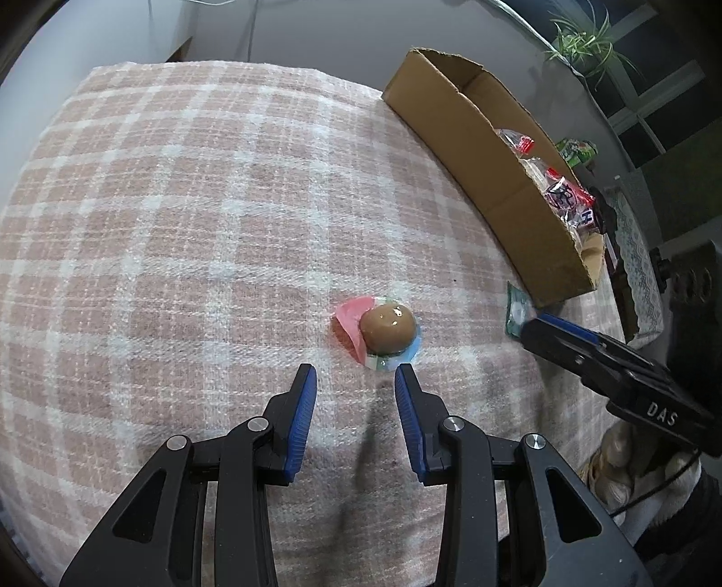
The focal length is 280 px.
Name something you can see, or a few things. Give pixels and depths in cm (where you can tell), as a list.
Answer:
- pink checked cloth (180, 225): 11.7 cm
- potted plant (581, 41)
- green package (577, 151)
- teal packet (515, 315): 19.6 cm
- box (474, 148): 17.6 cm

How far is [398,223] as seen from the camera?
0.172 meters

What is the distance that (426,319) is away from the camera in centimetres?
16.0

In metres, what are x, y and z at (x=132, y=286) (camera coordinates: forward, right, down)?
(0.099, -0.105, -0.006)

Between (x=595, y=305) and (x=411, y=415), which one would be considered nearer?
(x=411, y=415)

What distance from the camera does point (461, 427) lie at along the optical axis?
2.92 inches

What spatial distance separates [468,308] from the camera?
177mm

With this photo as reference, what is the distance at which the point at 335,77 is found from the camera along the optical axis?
0.200 m

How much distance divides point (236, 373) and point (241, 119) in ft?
0.523

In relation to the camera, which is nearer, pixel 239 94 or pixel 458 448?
pixel 458 448

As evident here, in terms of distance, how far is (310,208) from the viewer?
0.491ft

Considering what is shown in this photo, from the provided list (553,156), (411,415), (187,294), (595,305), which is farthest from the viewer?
(595,305)

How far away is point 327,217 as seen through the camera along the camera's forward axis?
0.152 m

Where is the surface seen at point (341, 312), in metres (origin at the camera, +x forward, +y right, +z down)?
(0.136, -0.007, 0.006)

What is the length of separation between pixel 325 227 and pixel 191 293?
0.079 m

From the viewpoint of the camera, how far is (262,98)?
0.516ft

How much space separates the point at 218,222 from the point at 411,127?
188mm

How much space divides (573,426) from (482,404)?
16.4cm
